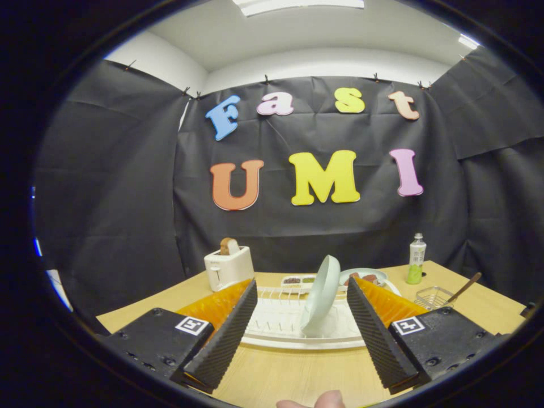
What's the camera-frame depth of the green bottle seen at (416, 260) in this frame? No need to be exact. 17 in.
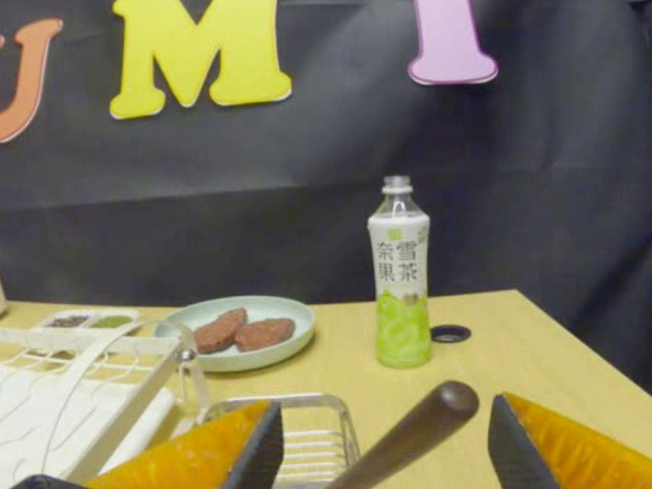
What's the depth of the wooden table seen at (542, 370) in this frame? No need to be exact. 15 in.
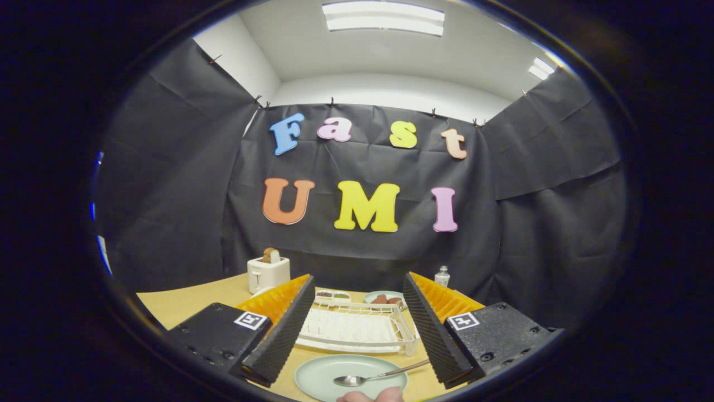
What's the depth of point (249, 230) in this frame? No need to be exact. 35 in.
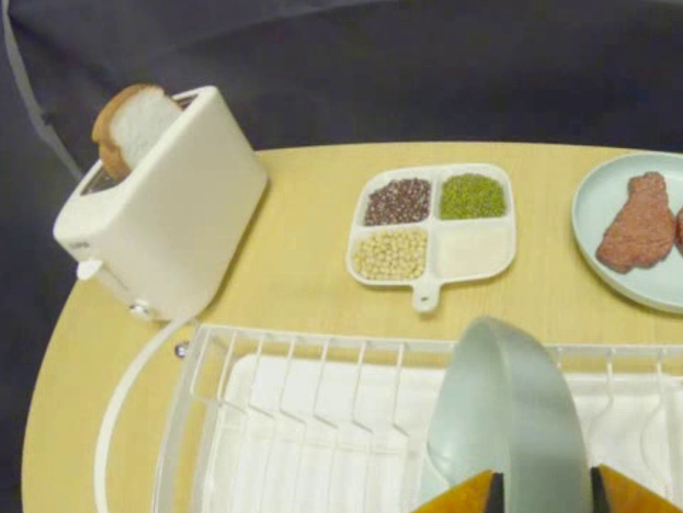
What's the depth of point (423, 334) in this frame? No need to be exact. 15 in.
